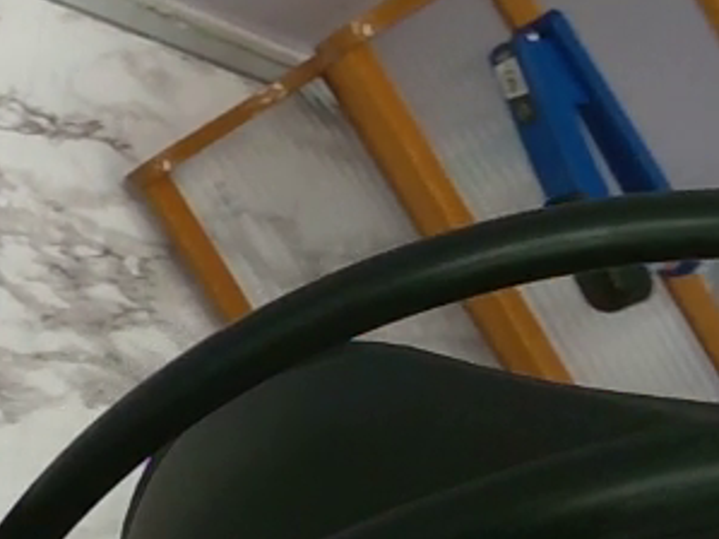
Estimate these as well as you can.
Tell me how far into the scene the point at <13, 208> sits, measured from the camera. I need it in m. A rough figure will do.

0.54 m

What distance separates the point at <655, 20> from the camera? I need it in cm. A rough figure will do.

60 cm

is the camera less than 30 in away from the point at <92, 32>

yes

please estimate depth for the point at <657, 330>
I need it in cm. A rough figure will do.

61 cm

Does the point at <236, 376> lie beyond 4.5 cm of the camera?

yes

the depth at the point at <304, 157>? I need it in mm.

677 mm

